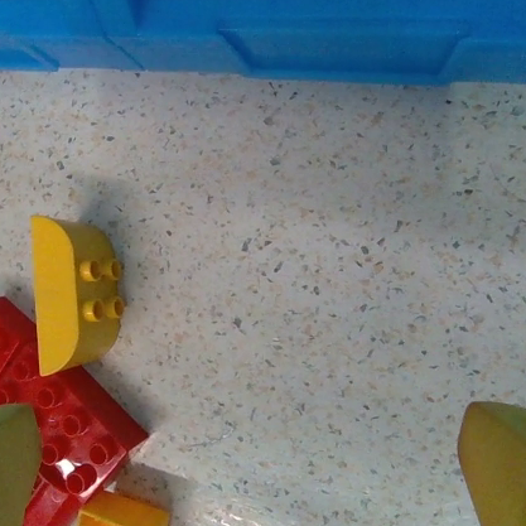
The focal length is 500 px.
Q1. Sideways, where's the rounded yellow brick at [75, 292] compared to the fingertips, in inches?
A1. Left by 2.6 inches.

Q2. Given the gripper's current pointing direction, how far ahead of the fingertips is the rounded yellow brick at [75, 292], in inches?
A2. 3.7 inches.

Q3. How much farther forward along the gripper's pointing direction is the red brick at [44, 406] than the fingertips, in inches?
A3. 3.2 inches.

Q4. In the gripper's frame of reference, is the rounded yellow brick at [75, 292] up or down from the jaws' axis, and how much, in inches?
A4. Down by 1.1 inches.

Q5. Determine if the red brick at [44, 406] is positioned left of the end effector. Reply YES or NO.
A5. YES.

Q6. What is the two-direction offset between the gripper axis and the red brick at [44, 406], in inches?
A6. Left by 3.2 inches and down by 3.0 inches.

